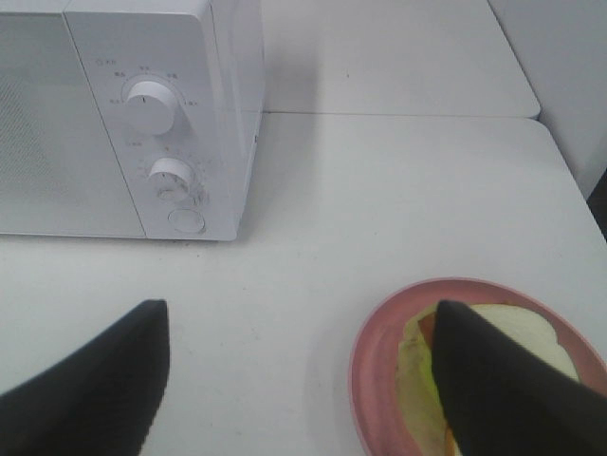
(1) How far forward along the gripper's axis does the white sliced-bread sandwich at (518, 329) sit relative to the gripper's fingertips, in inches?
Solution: 8.6 in
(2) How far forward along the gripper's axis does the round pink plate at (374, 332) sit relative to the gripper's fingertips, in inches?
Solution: 9.8 in
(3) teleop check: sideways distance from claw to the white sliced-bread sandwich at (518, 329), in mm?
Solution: 176 mm right
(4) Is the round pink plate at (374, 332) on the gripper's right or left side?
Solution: Right
